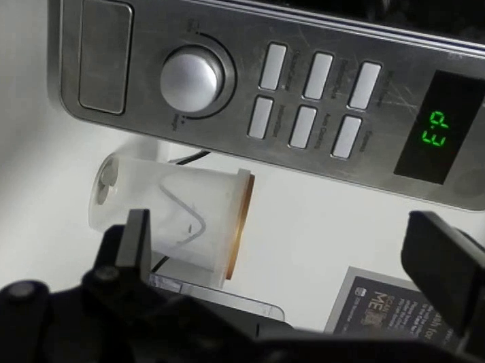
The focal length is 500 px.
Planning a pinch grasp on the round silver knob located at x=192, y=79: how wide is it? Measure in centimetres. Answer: Best guess: 3.0 cm.
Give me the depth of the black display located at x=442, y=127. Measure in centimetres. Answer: Estimated at 22.6 cm.
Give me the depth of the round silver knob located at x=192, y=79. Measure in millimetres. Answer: Around 232 mm.
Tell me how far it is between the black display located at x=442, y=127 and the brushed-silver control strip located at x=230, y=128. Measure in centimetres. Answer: ~9.7 cm
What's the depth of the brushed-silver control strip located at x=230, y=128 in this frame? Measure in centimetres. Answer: Approximately 24.9 cm.
